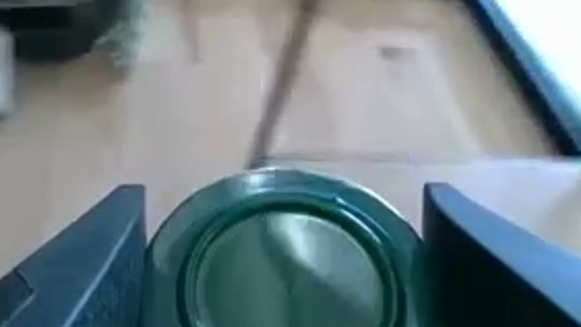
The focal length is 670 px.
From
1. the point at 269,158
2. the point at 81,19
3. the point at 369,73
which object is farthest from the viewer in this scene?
the point at 369,73

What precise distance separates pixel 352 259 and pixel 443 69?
417 mm

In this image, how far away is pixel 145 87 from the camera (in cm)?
39.4

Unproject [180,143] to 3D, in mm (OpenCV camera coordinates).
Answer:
(-62, -11, 374)

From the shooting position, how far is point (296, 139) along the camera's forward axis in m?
0.400

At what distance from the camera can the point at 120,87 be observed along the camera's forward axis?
389 mm

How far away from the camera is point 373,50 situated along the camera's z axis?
482mm

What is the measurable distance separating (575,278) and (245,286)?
1.56 inches

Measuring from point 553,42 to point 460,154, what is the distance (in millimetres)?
159

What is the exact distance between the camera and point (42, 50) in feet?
1.215

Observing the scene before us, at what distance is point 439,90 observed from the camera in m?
0.471

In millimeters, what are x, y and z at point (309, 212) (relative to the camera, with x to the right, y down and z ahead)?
(2, 7, 96)

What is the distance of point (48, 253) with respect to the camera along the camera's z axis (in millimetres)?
78

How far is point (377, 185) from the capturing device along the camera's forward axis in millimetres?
327

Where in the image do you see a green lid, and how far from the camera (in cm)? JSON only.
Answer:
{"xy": [292, 286], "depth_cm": 9.1}

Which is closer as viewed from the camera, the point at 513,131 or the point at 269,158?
the point at 269,158

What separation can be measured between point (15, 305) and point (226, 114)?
1.104 ft

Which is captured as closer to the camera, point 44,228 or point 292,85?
point 44,228
